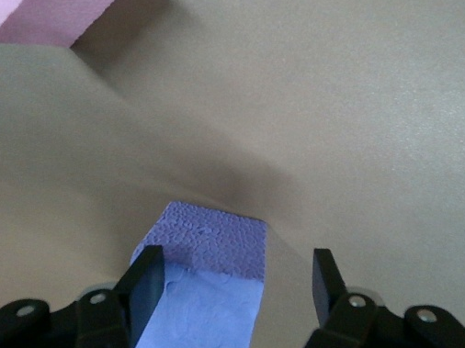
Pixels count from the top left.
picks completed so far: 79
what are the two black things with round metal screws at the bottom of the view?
the gripper's fingers
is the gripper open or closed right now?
it's open
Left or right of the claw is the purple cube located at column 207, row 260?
Left.
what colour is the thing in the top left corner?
it's pink.
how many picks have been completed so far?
79 picks have been completed so far.
